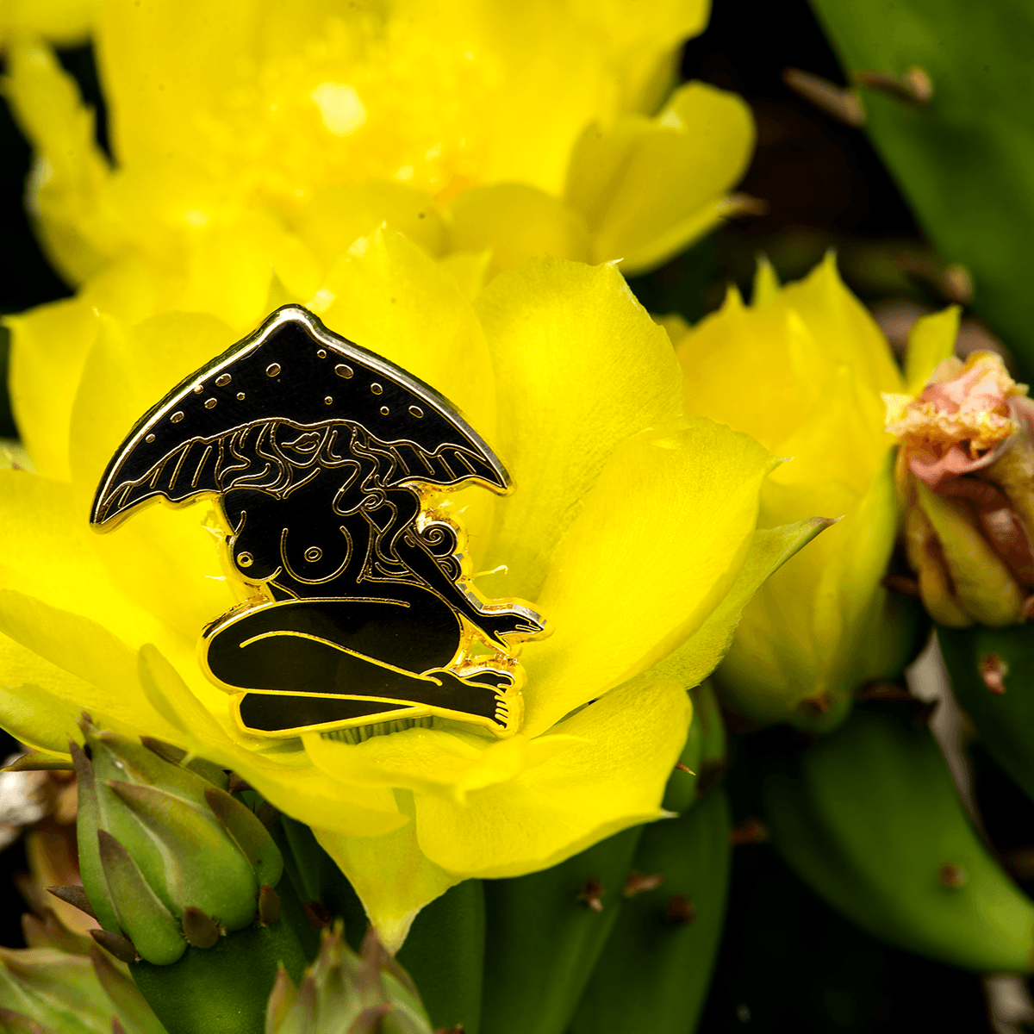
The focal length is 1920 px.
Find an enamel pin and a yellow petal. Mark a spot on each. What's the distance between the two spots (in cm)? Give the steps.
Enamel pin: at (332, 534), depth ≈ 16.9 cm
Yellow petal: at (565, 399), depth ≈ 17.4 cm
Difference in the image plane ≈ 2.4 cm
Depth difference = 17.4 - 16.9 = 0.5 cm
Distance = √(difference in the image plane² + depth difference²) = √(2.4² + 0.5²) = 2.5 cm
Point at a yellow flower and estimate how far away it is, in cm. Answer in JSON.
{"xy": [827, 470], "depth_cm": 18.4}
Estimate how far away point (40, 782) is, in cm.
19.6
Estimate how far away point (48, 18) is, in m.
0.247
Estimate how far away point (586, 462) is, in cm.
17.5
